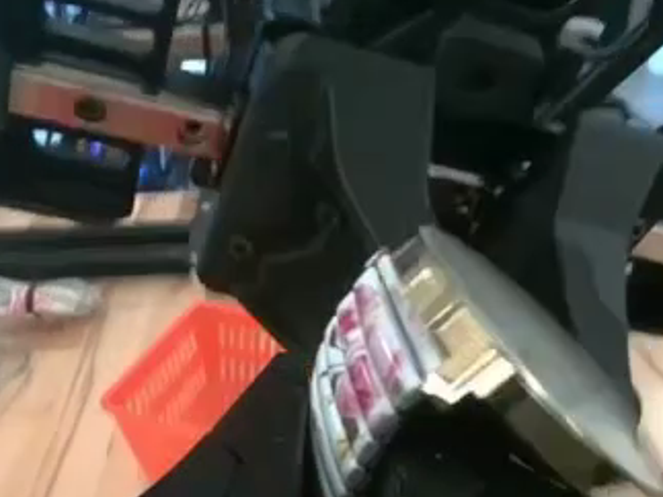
Which sits in front relative to the camera, the point at (382,33) or the point at (276,403)?

That would be the point at (276,403).

Which sits in front relative to the camera, the point at (302,68) or the point at (612,477)?

That would be the point at (612,477).

Give an estimate of the distance between the point at (230,222) and the point at (249,253).

Straight line: 0.8 cm.

